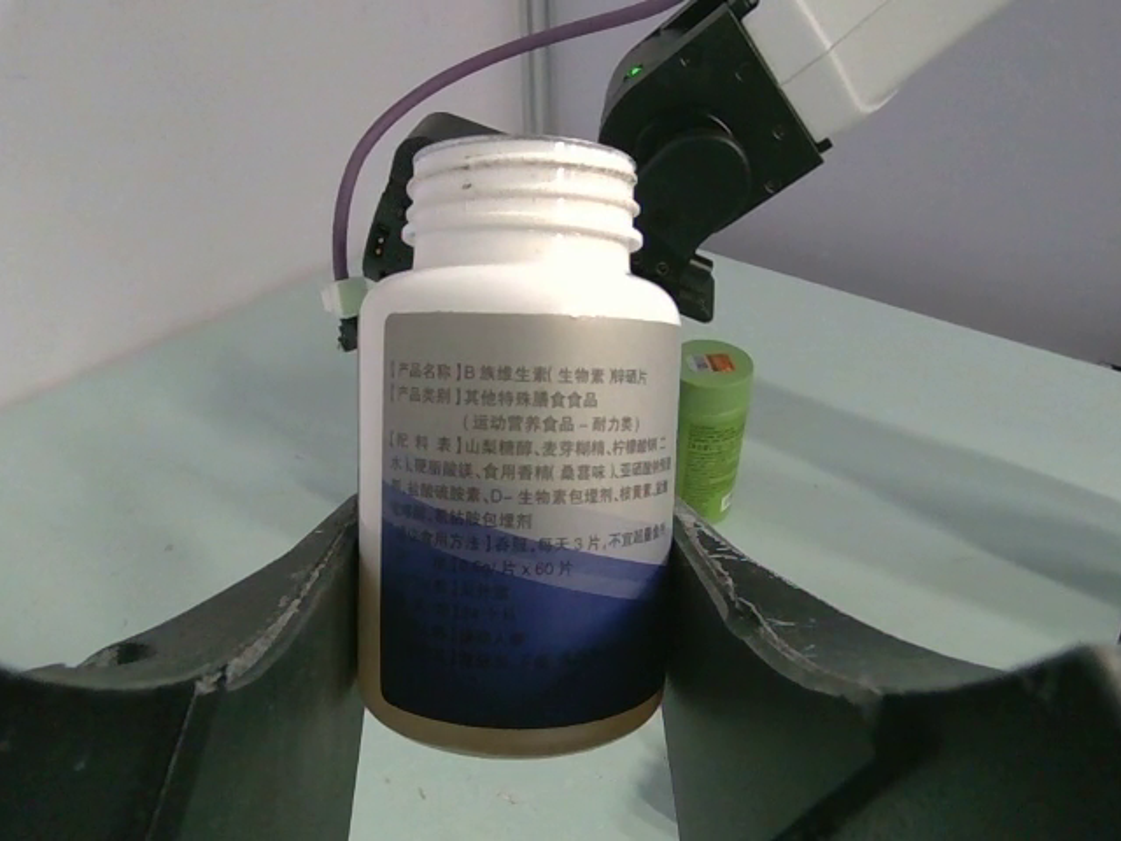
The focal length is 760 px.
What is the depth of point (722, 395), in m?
0.407
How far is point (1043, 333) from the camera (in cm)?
67.6
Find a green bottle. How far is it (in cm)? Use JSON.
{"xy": [713, 360], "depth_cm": 42.2}
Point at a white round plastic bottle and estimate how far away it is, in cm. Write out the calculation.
Pixel: (517, 333)
Edge pixels: (519, 139), (519, 756)
Apparent span = 756 - 139 = 617 px
Actual span ~ 8.4 cm
Distance = focal length * actual span / apparent span = 760 * 8.4 / 617 = 10.3 cm
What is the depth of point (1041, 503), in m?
0.474
